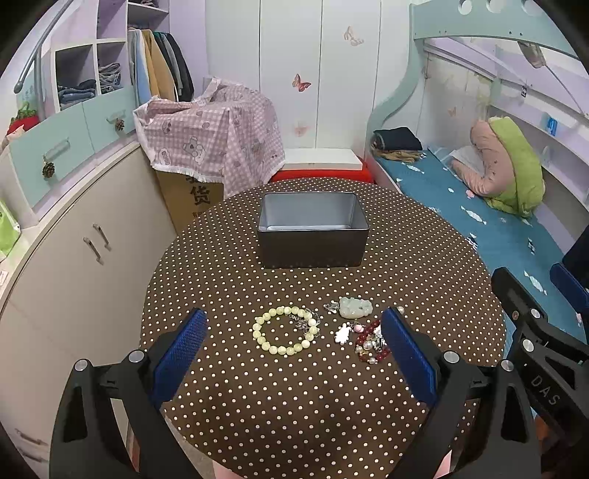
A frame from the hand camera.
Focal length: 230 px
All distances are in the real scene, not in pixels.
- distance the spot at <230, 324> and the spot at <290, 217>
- approx. 20.2 centimeters
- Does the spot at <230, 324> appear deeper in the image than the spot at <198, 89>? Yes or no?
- no
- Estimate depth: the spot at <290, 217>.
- approx. 38.6 centimeters
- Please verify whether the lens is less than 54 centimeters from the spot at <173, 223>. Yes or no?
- no
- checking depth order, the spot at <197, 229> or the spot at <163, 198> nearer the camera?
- the spot at <197, 229>
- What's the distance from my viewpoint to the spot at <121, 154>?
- approx. 69.3 centimeters
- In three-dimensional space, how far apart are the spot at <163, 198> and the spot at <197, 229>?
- approx. 85.4 centimeters
